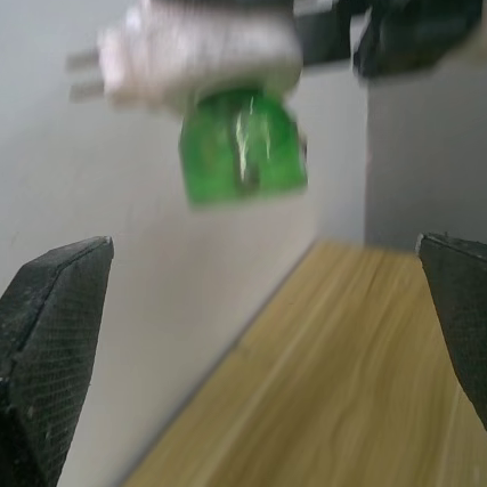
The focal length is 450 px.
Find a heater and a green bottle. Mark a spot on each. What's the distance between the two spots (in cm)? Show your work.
Heater: at (195, 54), depth ≈ 11.5 cm
Green bottle: at (242, 147), depth ≈ 12.3 cm
Difference across the image ≈ 2.6 cm
Depth difference = 12.3 - 11.5 = 0.8 cm
Distance = √(difference across the image² + depth difference²) = √(2.6² + 0.8²) = 2.7 cm
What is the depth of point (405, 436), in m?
0.34
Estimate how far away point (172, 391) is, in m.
0.38
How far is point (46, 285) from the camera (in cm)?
7.2
